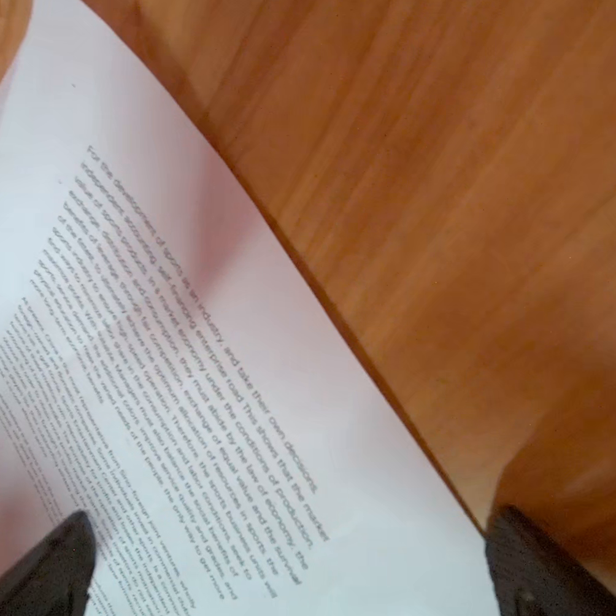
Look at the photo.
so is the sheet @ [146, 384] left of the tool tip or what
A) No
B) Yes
B)
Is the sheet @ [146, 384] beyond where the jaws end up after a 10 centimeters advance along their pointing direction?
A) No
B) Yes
A)
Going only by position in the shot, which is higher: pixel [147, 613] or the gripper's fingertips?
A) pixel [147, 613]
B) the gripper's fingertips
B)
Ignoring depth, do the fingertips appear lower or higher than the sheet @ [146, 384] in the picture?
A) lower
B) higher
A)
